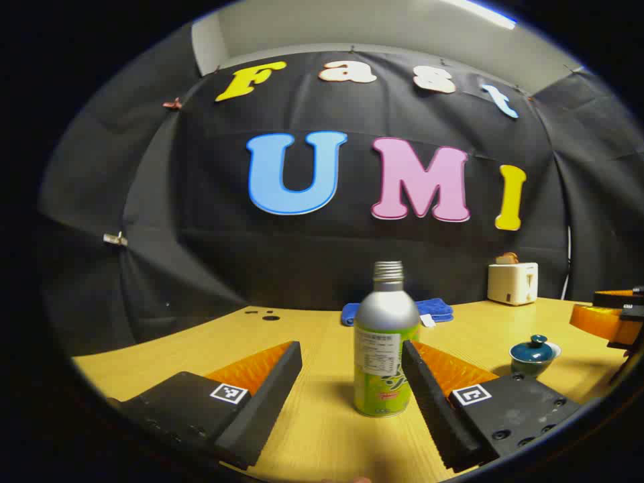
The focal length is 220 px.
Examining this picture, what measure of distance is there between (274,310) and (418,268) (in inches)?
20.26

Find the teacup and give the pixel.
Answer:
(533, 355)

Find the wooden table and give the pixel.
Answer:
[327, 429]

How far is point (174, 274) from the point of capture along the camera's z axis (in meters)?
0.650

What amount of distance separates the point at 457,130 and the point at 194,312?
4.154ft

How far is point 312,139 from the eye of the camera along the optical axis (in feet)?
2.117

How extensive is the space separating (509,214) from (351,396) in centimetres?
88.7

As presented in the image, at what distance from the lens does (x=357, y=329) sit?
0.632 ft

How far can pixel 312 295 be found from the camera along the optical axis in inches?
26.81

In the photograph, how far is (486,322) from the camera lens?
430mm

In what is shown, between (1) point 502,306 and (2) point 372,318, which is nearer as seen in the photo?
(2) point 372,318

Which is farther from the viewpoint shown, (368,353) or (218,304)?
(218,304)

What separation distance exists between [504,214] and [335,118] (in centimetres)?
76.4

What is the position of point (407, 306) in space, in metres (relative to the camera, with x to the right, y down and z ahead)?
(0.080, 0.070, 0.183)

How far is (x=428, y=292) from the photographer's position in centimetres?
64.7

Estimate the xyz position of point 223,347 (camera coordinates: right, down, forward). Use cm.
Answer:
(-22.3, 25.4, 37.9)

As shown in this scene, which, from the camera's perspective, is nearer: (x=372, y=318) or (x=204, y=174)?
(x=372, y=318)

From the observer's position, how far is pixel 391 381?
0.529ft

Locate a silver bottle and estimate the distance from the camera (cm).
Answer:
[386,343], 16.9 cm

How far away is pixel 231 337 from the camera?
17.44 inches
